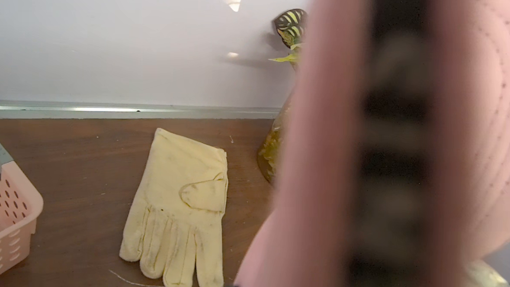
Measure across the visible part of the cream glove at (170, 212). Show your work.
Actual size ≈ 12.7 cm
Edge pixels: (133, 200), (221, 229)
Size in pixels = √((221 − 133)² + (229 − 200)²) = 93 px
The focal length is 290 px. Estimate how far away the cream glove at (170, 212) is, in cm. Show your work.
Depth = focal length × actual size ÷ size in pixels = 290 × 12.7 ÷ 93 = 39.6 cm
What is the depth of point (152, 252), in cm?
35.4
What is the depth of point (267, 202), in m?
0.514
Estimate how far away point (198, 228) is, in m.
0.407
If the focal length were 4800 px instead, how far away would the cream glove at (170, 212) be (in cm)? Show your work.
Depth = focal length × actual size ÷ size in pixels = 4800 × 12.7 ÷ 93 = 655.5 cm
